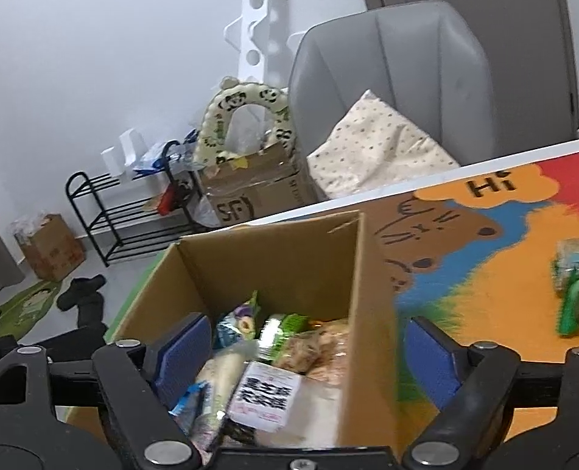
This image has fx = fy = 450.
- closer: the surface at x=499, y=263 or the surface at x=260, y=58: the surface at x=499, y=263
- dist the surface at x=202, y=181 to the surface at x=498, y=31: 4.5 feet
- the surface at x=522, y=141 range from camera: 6.0 feet
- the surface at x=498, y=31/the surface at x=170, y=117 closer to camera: the surface at x=498, y=31
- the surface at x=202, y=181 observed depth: 5.8 feet
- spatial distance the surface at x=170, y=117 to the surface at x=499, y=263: 6.2 feet
